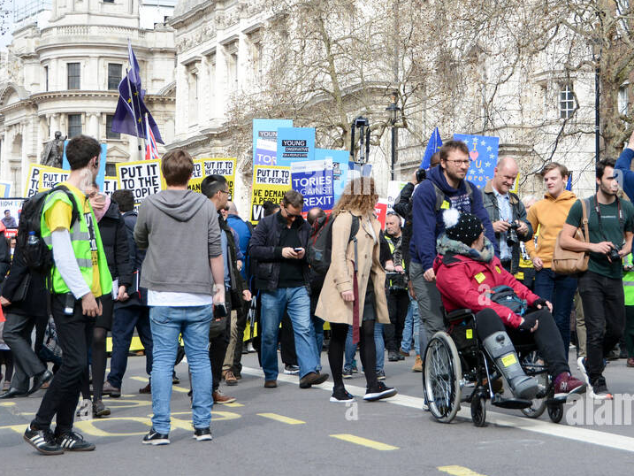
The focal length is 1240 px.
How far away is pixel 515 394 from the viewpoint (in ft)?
28.0

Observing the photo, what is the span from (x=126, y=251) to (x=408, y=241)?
11.5 ft

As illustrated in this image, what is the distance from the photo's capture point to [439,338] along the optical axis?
9.15 metres

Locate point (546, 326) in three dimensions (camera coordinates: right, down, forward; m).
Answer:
(1.70, 0.66, 9.11)

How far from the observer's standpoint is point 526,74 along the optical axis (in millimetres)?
25530

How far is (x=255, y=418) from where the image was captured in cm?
1023

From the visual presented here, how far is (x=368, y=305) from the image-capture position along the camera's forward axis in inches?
433

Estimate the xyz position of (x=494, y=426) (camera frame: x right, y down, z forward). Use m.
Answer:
(1.30, 1.38, 9.04)

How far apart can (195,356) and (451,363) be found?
186 cm

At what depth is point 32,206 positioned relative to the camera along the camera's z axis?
8.39 metres

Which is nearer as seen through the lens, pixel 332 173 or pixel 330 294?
pixel 330 294

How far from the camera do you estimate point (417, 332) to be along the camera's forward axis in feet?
53.1

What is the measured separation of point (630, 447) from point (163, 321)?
131 inches

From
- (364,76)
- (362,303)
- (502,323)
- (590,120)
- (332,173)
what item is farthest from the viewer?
(364,76)

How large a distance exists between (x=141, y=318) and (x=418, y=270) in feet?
10.3

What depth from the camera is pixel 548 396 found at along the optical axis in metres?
8.81

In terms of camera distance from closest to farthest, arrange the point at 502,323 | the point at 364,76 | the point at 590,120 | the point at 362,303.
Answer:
the point at 502,323 → the point at 362,303 → the point at 590,120 → the point at 364,76

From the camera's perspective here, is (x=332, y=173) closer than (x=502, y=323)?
No

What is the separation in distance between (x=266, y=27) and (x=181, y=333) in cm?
4602

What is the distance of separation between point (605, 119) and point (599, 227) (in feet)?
49.4

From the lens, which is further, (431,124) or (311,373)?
(431,124)

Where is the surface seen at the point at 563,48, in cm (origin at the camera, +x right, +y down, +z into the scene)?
(634, -487, 3152)

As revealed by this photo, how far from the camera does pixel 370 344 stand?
10887mm
